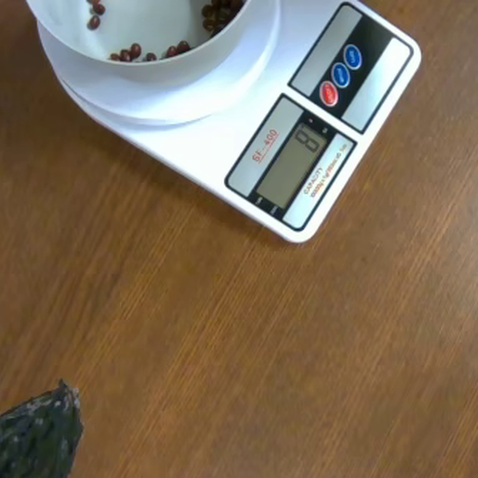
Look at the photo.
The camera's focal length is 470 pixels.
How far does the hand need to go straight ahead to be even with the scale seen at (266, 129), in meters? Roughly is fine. 0.22 m more.
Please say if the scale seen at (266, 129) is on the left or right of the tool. Left, no doubt.
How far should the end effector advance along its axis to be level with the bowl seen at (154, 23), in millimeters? Looks like 227 mm.
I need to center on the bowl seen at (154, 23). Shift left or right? I'm going with left.
